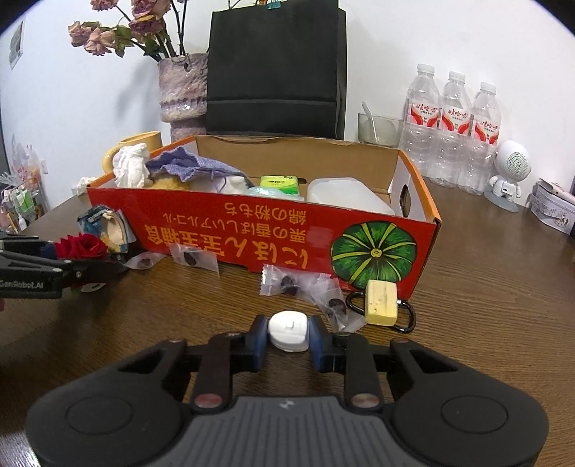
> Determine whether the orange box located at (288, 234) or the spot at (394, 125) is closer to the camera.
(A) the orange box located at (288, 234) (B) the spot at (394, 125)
(A)
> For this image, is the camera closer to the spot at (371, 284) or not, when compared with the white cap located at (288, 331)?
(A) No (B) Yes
(A)
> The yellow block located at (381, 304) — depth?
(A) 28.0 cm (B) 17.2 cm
(B)
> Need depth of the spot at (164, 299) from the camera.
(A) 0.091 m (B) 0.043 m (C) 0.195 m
(C)
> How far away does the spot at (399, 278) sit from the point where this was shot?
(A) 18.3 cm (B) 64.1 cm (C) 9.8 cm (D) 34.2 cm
(A)
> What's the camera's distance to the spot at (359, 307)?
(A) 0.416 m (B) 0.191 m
(B)
